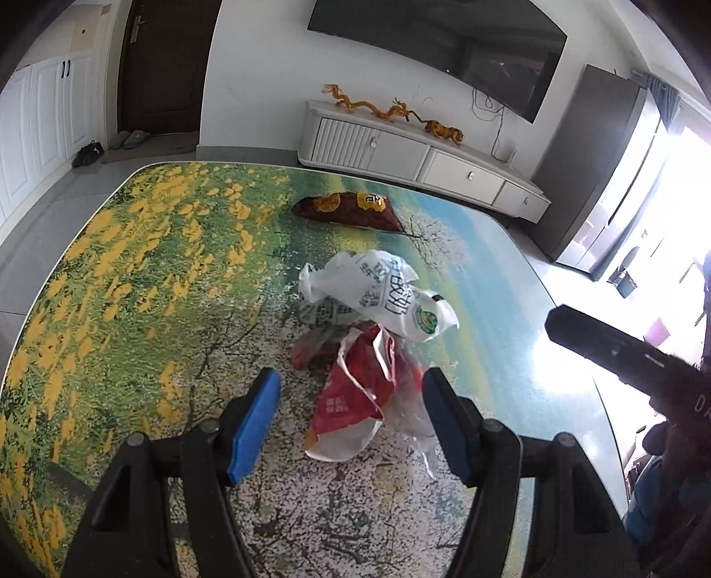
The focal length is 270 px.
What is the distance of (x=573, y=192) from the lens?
56.18 inches

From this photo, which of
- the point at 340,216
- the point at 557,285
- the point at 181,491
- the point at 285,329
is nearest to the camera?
the point at 181,491

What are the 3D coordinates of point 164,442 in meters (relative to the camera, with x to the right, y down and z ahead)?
(-0.060, 0.046, 0.063)

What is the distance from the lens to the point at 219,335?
0.16m

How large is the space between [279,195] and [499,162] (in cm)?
192.6

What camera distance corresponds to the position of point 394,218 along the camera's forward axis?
0.27m

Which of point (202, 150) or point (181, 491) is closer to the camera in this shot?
point (181, 491)

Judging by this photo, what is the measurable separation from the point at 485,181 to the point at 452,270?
5.085 feet

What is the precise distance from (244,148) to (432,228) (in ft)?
4.83

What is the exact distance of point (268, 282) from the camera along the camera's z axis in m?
0.20

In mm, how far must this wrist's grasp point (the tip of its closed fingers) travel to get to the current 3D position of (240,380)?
66

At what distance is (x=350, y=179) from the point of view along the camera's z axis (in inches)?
14.10

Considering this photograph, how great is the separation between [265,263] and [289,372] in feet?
0.31

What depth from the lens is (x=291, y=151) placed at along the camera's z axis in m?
1.40

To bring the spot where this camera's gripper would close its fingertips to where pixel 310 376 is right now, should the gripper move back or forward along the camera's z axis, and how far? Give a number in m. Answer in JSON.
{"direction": "forward", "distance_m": 0.027}

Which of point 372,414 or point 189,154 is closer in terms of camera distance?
point 372,414

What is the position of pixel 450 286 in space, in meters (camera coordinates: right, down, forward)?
(0.097, -0.013, 0.255)

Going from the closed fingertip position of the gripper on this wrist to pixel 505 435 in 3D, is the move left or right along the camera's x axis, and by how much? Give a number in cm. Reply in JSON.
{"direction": "right", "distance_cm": 4.7}

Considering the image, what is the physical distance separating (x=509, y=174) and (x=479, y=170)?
0.886 feet

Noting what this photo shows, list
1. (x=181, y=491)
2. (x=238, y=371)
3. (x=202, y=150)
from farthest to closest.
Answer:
1. (x=202, y=150)
2. (x=238, y=371)
3. (x=181, y=491)

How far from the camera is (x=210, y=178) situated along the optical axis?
279 millimetres

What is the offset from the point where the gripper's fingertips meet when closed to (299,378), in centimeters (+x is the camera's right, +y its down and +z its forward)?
(-3.1, 1.2, 2.4)

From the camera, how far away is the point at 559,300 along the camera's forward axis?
136.0 centimetres

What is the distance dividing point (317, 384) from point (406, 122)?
1596mm

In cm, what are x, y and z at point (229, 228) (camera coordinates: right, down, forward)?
(-11.2, -6.5, 22.6)

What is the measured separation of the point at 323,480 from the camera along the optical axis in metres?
0.12

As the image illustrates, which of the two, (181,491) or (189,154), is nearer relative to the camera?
(181,491)
